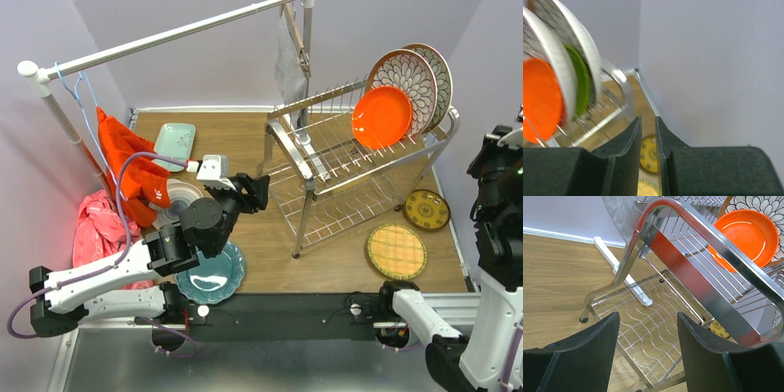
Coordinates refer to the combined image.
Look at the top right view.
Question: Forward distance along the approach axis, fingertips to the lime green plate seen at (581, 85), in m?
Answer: 0.090 m.

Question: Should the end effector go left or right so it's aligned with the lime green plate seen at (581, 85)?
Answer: Left.

